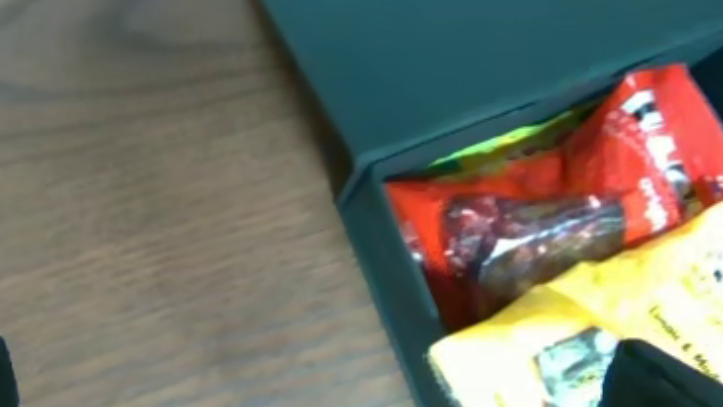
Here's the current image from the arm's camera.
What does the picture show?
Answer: An open dark teal box holding shiny red and yellow packets sits on a wooden surface, with dark gripper parts at the edges of the view.
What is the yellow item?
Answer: It is a yellow packet or wrapper with dark printing on it.
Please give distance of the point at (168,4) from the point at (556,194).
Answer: 220 millimeters
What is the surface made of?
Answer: Brown, grained wood
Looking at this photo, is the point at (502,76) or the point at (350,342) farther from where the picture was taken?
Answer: the point at (350,342)
